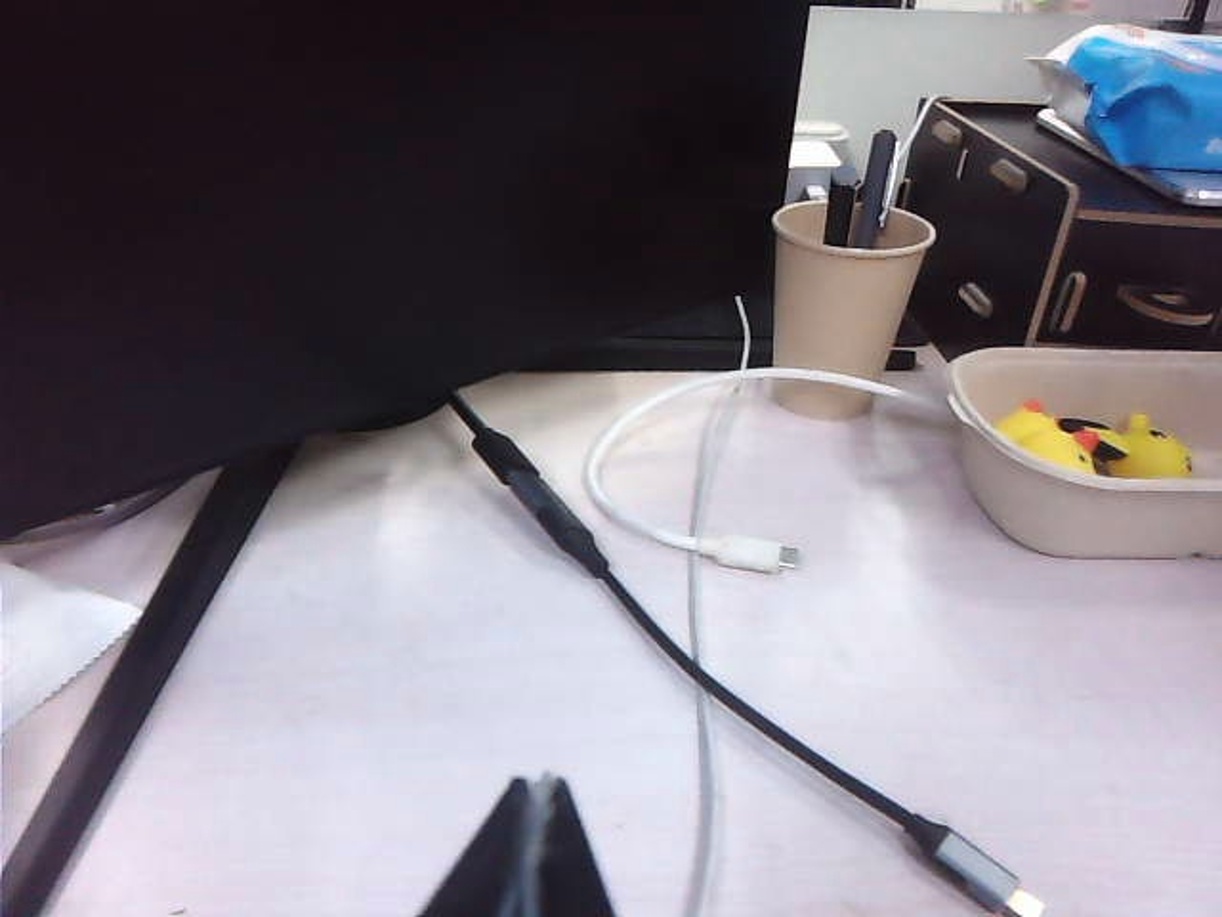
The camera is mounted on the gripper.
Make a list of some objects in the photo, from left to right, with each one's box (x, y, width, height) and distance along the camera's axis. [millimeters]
black monitor: [0, 0, 808, 537]; 275 mm
white tissue: [0, 564, 139, 168]; 301 mm
black usb cable: [449, 394, 595, 523]; 227 mm
white usb cable: [584, 367, 363, 206]; 340 mm
brown paper cup: [773, 203, 163, 215]; 407 mm
black pen: [823, 166, 34, 80]; 359 mm
black pen: [850, 130, 47, 118]; 427 mm
beige plastic tray: [949, 348, 273, 210]; 342 mm
yellow toy figure: [995, 399, 61, 44]; 366 mm
yellow toy figure: [1020, 424, 80, 52]; 350 mm
yellow toy figure: [1058, 418, 70, 58]; 367 mm
blue wipes package: [1064, 27, 158, 145]; 395 mm
yellow toy figure: [1109, 413, 82, 65]; 373 mm

